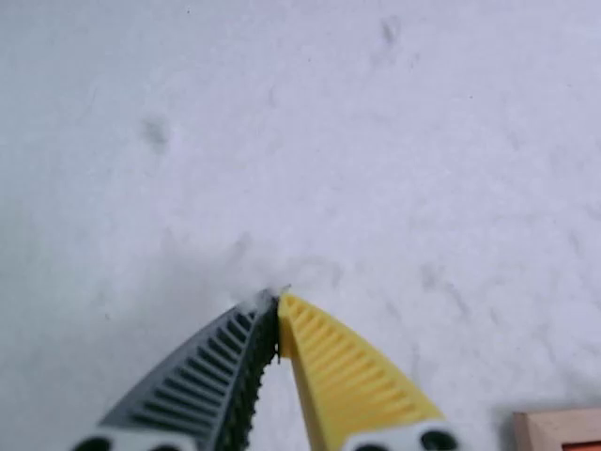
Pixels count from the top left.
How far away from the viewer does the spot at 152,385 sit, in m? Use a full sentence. The range from the camera to the spot at 152,385 is 0.088 meters.
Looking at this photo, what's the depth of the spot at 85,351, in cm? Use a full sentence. Along the camera's viewing axis, the spot at 85,351 is 14.6 centimeters out.
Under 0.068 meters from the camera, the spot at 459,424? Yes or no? no
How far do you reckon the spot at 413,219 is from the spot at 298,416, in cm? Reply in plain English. Straight-line distance, the spot at 413,219 to the spot at 298,416: 8.5 centimeters.
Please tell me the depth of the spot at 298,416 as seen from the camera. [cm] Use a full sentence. The spot at 298,416 lies at roughly 14.1 centimeters from the camera.
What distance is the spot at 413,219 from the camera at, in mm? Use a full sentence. The spot at 413,219 sits 168 millimeters from the camera.
